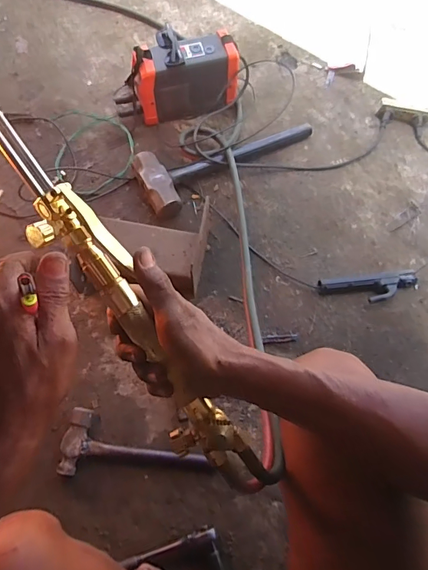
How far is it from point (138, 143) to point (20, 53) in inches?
19.62

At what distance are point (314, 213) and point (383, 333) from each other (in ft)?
0.945

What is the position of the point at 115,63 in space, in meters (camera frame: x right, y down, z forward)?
(-0.275, -0.622, 1.092)

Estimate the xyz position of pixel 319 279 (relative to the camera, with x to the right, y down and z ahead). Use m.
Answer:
(0.207, -0.013, 0.820)

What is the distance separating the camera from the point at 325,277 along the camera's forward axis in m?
0.835

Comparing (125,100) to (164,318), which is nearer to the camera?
(164,318)

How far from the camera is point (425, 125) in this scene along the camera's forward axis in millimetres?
1011

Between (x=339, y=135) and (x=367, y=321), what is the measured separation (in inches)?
18.95

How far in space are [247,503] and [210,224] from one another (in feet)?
1.711

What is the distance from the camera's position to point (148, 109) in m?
0.950

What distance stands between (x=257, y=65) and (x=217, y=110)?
23.4cm

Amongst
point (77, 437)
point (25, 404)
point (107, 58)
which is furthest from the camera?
point (107, 58)

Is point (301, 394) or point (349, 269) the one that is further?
point (349, 269)

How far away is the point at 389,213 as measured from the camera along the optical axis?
89.0 cm

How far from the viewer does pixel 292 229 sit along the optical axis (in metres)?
0.884

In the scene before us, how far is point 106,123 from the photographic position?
0.994 m

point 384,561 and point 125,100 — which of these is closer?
point 384,561

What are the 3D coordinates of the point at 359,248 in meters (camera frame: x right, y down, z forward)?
(0.301, -0.078, 0.867)

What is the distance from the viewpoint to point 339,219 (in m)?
0.893

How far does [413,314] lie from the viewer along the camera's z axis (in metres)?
0.797

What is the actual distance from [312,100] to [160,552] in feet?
3.361

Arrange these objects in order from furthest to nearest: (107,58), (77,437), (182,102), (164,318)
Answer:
(107,58), (182,102), (77,437), (164,318)

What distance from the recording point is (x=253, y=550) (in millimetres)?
659
